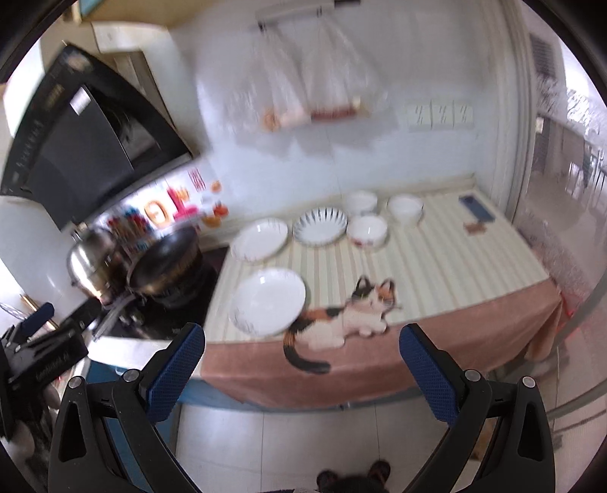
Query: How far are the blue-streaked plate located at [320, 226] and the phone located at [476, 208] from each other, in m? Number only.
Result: 0.575
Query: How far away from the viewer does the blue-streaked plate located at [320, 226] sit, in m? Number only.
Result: 0.777
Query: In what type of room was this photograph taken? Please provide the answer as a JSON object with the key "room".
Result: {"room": "kitchen"}
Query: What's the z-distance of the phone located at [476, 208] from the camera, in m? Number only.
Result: 0.639
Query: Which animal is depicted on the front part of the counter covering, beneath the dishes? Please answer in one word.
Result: Cat
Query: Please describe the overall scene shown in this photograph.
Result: The photograph shows a kitchen with several white plates and bowls arranged on a striped covering with a brownish-pink front edge. A dark pan and a metal pot stand on a black hob at the left, and plastic bags hang on the white wall behind. Black gripper jaws with blue pads extend into the view from the lower corners.
